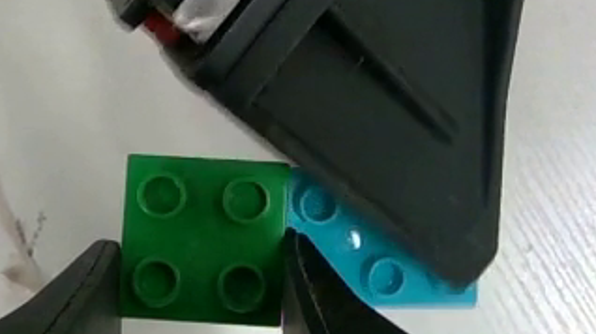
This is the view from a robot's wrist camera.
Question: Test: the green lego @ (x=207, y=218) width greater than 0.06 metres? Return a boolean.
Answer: False

